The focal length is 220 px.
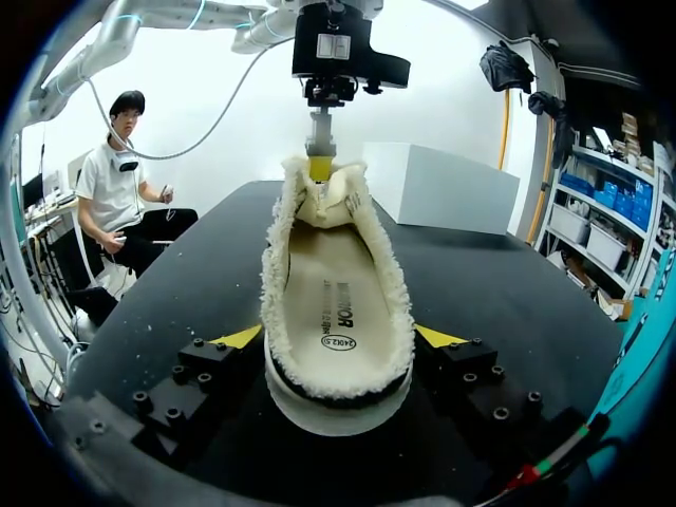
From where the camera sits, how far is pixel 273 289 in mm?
93

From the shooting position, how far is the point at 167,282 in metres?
0.168

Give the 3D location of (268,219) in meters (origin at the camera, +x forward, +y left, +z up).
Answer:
(0.341, 0.113, 0.052)

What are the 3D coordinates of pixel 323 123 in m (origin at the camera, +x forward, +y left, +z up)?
(0.182, 0.015, 0.120)

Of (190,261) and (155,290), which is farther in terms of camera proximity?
(190,261)

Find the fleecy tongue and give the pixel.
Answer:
(322, 202)

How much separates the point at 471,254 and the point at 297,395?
31.9 cm

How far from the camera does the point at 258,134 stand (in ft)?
4.045

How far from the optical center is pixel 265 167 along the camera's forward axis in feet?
4.454

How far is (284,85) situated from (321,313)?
4.930 feet

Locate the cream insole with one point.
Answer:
[337,300]

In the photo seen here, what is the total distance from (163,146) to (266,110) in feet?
2.693

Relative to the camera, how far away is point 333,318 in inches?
4.66

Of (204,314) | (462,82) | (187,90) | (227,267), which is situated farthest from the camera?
(462,82)

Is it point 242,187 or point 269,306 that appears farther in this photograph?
point 242,187

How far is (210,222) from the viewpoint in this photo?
1.037 feet

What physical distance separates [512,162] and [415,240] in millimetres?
1932

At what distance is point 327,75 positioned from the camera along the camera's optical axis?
0.493 ft

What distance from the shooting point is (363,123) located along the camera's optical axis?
4.231 ft
